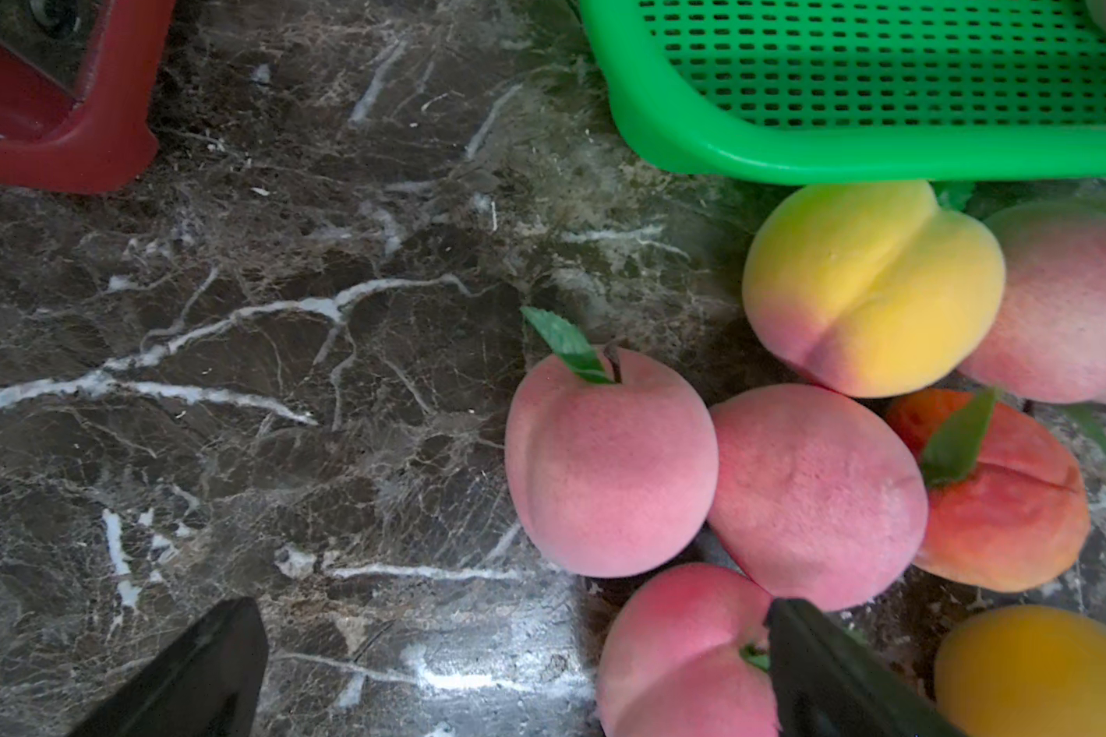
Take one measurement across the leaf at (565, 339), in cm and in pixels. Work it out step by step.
True size ≈ 3.3 cm
Edges: (539, 309), (603, 384)
Size in pixels = √((603 - 539)² + (384 - 309)²) = 99 px
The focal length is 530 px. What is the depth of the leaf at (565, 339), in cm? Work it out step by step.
Depth = focal length × true size / size in pixels = 530 × 3.3 / 99 = 17.7 cm
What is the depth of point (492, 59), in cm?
24.4
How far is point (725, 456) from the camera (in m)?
0.196
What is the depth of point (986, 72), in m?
0.256
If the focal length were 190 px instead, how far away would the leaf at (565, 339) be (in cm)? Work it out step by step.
Depth = focal length × true size / size in pixels = 190 × 3.3 / 99 = 6.3 cm
